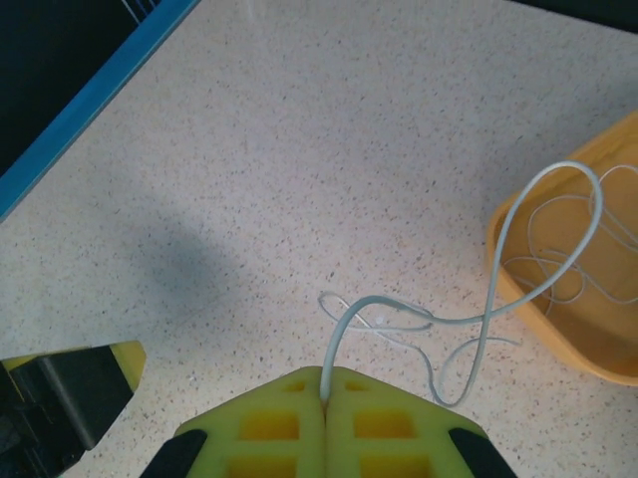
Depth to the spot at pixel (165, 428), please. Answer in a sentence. The spot at pixel (165, 428) is at a depth of 358 mm.
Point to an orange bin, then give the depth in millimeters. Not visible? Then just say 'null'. (558, 340), 270 mm
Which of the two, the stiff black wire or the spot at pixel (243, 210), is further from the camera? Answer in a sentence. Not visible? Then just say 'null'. null
